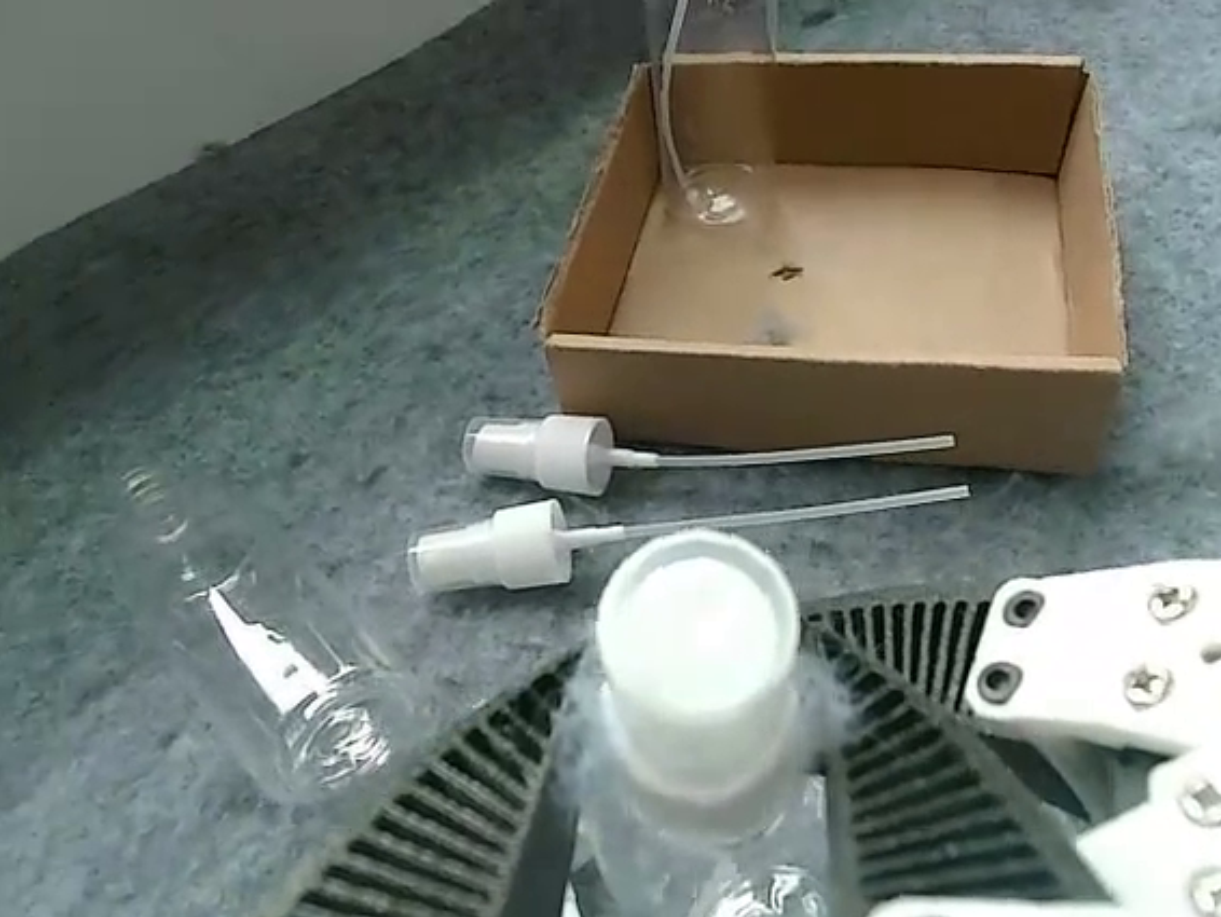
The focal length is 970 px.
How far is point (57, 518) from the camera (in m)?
0.293
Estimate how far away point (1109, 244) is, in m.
0.269
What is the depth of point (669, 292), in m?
0.319
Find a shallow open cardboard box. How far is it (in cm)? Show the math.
Position in the image: (838, 400)
Endpoints: (579, 217), (1119, 251)
Apparent span = sqrt((1119 - 579)^2 + (251 - 217)^2) = 541 px
Physical span ≈ 15.2 cm
Distance from the camera = focal length * physical span / apparent span = 970 * 15.2 / 541 = 27.3 cm
